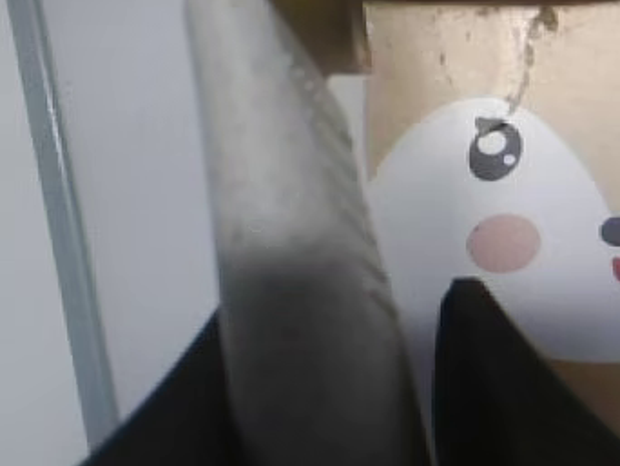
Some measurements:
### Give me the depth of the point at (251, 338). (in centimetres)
Its depth is about 8.9 centimetres.

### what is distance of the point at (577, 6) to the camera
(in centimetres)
About 15.7 centimetres.

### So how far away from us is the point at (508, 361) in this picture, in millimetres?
Depth: 97 millimetres.

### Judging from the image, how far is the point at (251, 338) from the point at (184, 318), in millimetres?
That's roughly 101 millimetres.

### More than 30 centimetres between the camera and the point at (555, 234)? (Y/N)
N

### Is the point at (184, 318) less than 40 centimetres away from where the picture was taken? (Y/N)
Y

